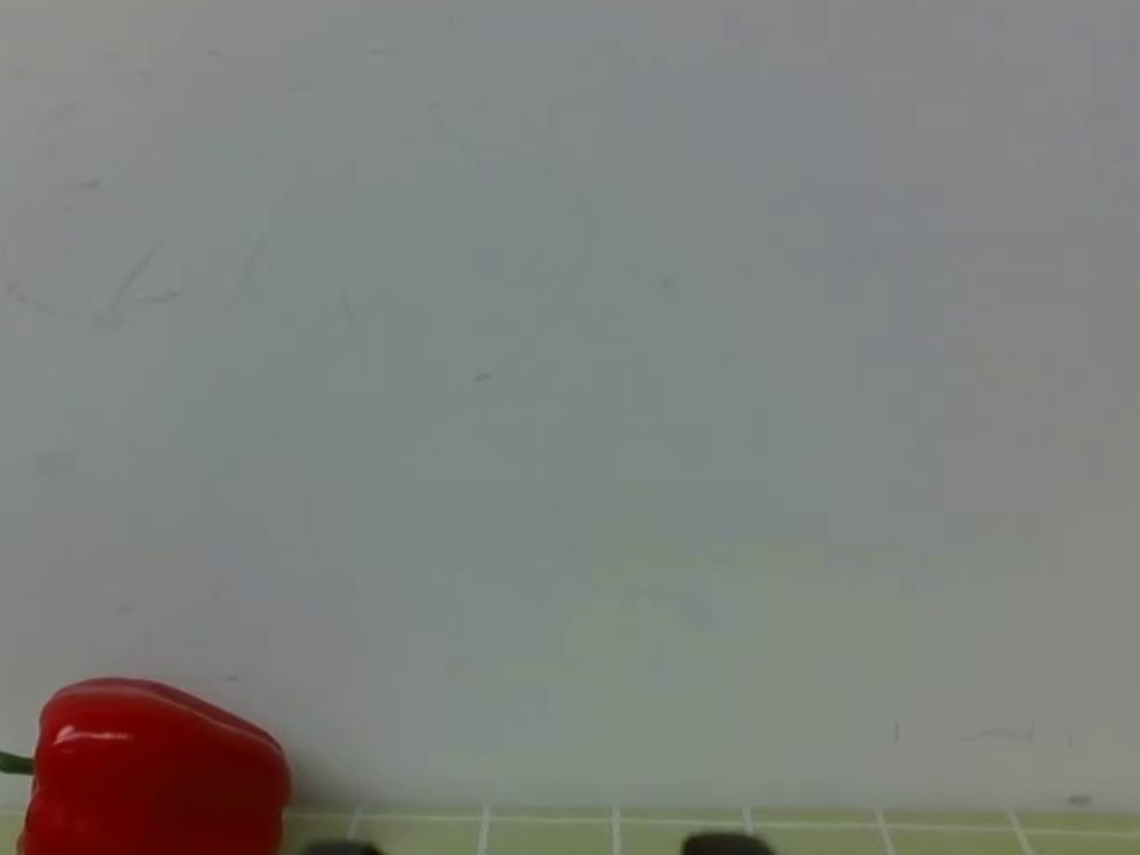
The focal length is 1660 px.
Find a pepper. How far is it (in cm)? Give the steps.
Location: (162, 778)
Edges: (24, 816), (282, 752)
Size in the image = sqrt((282 - 24)^2 + (816 - 752)^2) = 266 px
Physical size ≈ 9.0 cm
Distance from the camera = focal length * physical size / size in the image = 1660 * 9.0 / 266 = 56.2 cm
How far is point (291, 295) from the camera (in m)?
0.57
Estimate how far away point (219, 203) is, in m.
0.56
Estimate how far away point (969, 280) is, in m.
0.55
